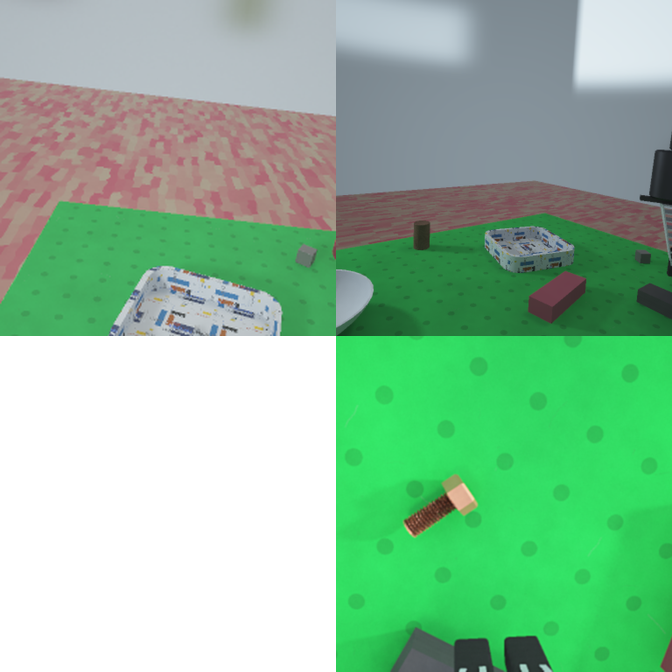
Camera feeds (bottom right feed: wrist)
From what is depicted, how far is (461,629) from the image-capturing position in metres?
0.193

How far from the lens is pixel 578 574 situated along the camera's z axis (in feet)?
0.658

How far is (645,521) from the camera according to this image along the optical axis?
0.203 meters

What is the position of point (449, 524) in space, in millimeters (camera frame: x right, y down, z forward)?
(-32, 12, 182)

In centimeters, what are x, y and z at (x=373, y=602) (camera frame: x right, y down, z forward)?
(-7.7, 5.8, 18.1)

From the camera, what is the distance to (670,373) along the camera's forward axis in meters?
0.192

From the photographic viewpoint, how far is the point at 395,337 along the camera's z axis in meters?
0.163

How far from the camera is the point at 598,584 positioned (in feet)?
0.669

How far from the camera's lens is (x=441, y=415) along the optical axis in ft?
0.567

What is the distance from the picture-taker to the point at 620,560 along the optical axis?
0.204 metres

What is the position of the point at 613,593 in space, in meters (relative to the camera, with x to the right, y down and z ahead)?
(0.066, 0.054, 0.206)

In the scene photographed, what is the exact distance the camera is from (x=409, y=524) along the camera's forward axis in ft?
0.540
